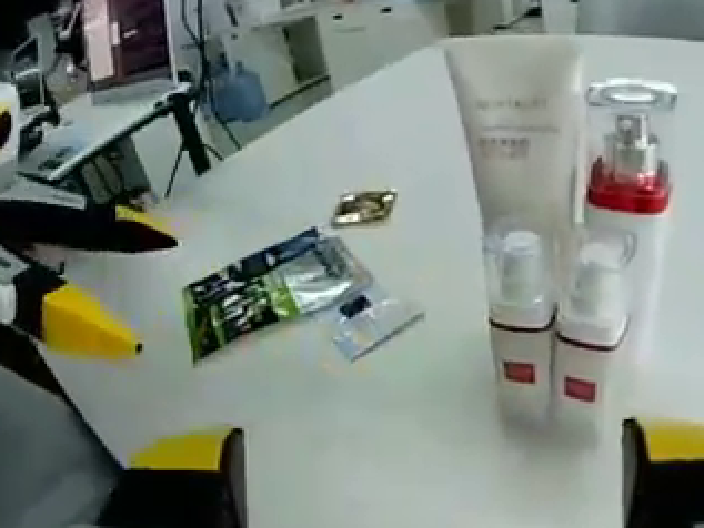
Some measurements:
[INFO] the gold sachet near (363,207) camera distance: 47.6 cm.
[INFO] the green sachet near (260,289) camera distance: 39.9 cm.
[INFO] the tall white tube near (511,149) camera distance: 19.2 cm.
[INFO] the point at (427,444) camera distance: 24.3 cm.
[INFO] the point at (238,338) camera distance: 35.9 cm.
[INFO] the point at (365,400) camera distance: 28.1 cm.
